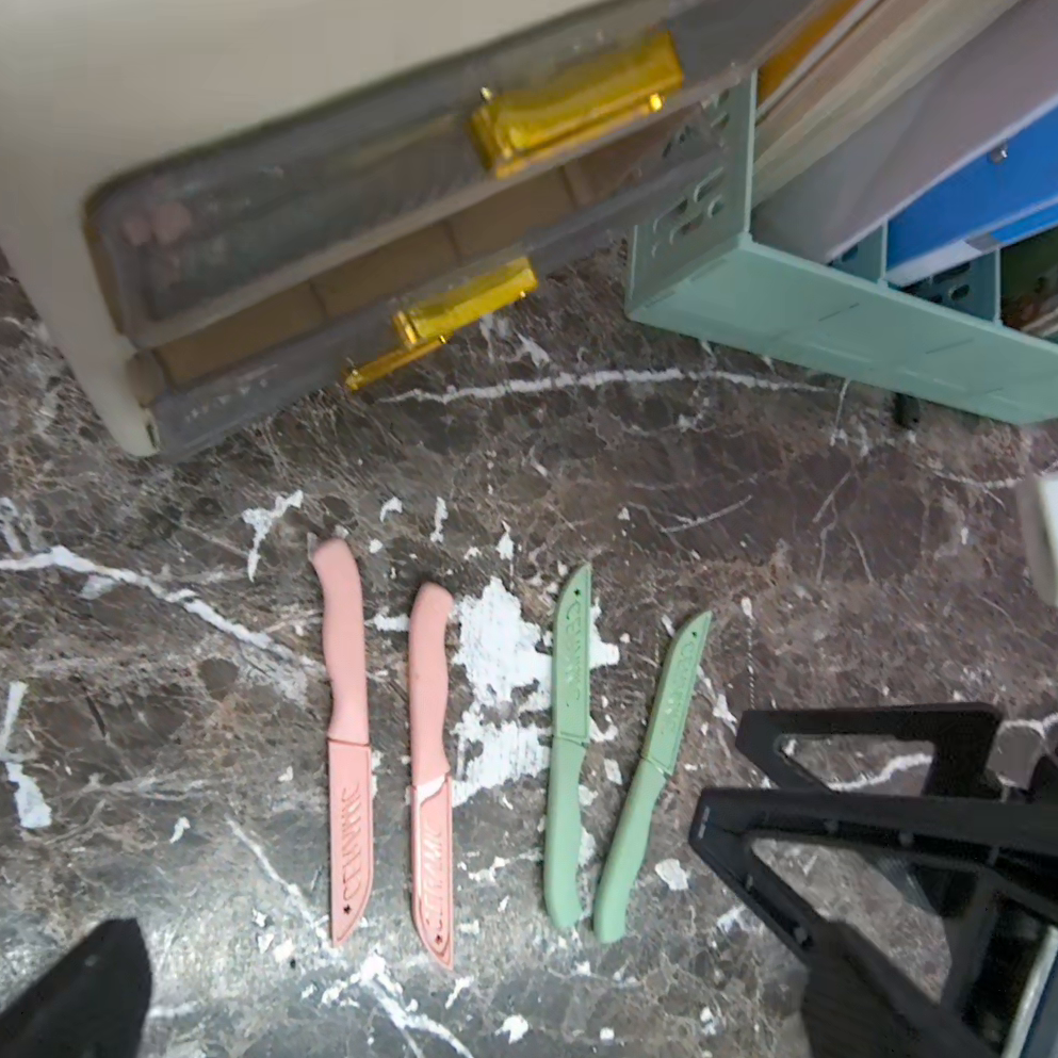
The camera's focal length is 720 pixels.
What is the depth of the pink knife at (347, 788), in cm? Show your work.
True size ≈ 16.4 cm
Endpoints: (335, 538), (355, 926)
Apparent size = sqrt((355 - 335)^2 + (926 - 538)^2) = 389 px
Distance = focal length * true size / apparent size = 720 * 16.4 / 389 = 30.4 cm
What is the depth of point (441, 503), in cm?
34.6
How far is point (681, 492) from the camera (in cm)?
39.8
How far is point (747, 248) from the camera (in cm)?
30.6
